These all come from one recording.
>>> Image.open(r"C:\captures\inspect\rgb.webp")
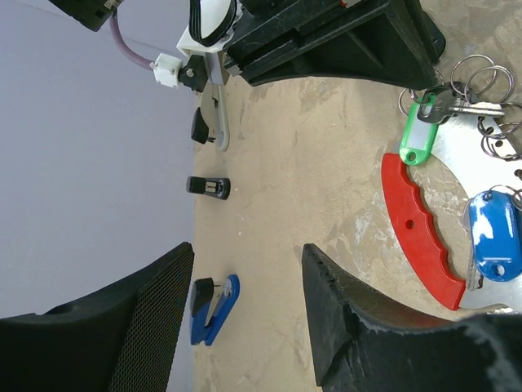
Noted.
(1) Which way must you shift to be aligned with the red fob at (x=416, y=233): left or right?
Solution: right
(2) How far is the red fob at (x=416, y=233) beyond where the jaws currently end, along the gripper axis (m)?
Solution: 0.045
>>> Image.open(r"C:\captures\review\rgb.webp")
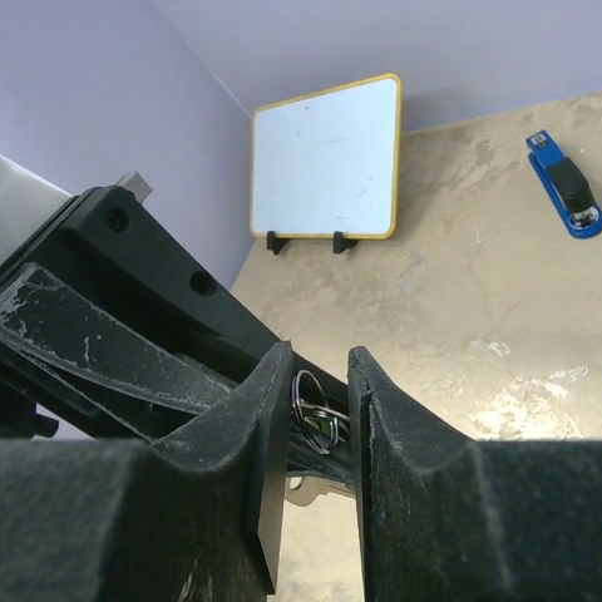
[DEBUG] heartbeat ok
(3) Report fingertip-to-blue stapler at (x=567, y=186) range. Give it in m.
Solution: 0.433
